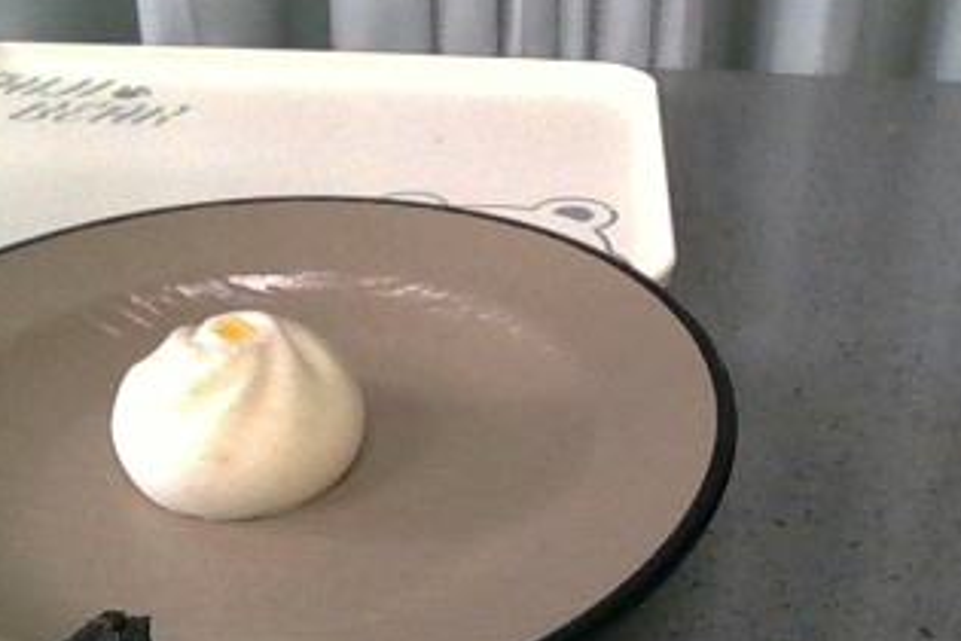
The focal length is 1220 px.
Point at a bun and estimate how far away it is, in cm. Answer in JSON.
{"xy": [239, 419], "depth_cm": 26.9}
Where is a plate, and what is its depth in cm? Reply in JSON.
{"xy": [553, 483], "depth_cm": 28.7}
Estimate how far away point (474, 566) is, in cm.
26.3
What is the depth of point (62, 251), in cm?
35.2
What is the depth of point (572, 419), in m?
0.305
